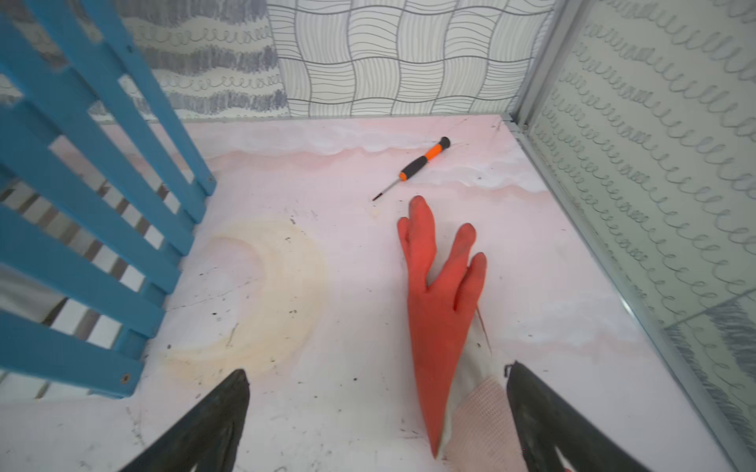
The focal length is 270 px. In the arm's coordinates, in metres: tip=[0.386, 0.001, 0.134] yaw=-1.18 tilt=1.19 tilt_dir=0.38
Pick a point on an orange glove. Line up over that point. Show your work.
Orange glove: pixel (442, 305)
Where the gripper would land: (368, 429)
Error right in the picture ≈ 0.055 m
Error up in the picture ≈ 0.071 m
Picture right, in the arm's axes = (cos(yaw), sin(yaw)) = (cos(-1.18), sin(-1.18)) = (0.381, -0.925)
Picture up, in the arm's axes = (-sin(yaw), cos(yaw)) = (0.925, 0.381)
Move = error right × picture right + error up × picture up = 0.055 × (0.381, -0.925) + 0.071 × (0.925, 0.381) = (0.087, -0.024) m
New position = tip + move = (0.386, 0.001) + (0.087, -0.024) = (0.473, -0.023) m
Length of the move = √(0.087² + (-0.024)²) = 0.090 m
Lined up before the move (within 0.02 m)? 0.090 ≥ 0.02, so no
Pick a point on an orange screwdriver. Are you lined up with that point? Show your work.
Orange screwdriver: pixel (445, 143)
Where the gripper would land: (368, 429)
Error right in the picture ≈ 0.095 m
Error up in the picture ≈ 0.293 m
Picture right, in the arm's axes = (cos(yaw), sin(yaw)) = (cos(-1.18), sin(-1.18)) = (0.381, -0.925)
Picture up, in the arm's axes = (-sin(yaw), cos(yaw)) = (0.925, 0.381)
Move = error right × picture right + error up × picture up = 0.095 × (0.381, -0.925) + 0.293 × (0.925, 0.381) = (0.307, 0.024) m
New position = tip + move = (0.386, 0.001) + (0.307, 0.024) = (0.693, 0.025) m
Length of the move = √(0.307² + 0.024²) = 0.308 m
Lined up (within 0.02 m)? 0.308 ≥ 0.02, so no
